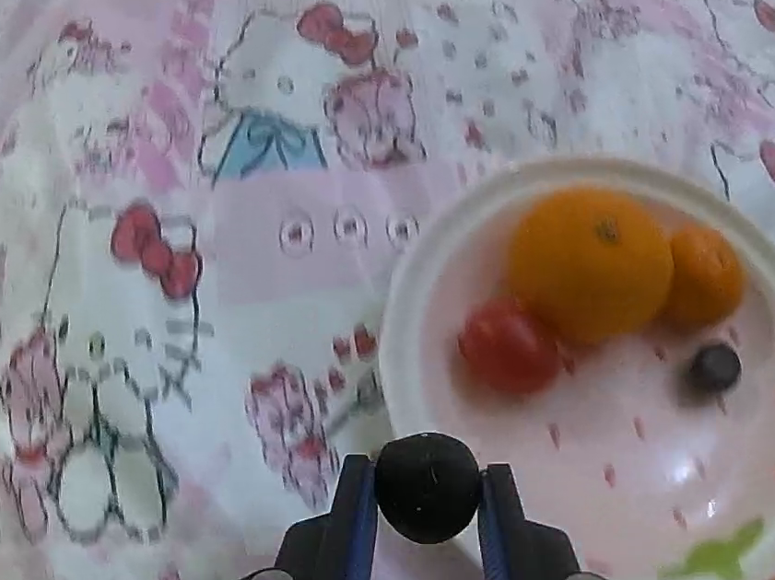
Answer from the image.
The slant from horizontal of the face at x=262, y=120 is 0°.
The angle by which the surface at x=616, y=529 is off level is 21°.
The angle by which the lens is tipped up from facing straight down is 25°.
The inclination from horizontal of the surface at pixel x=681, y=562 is 49°.
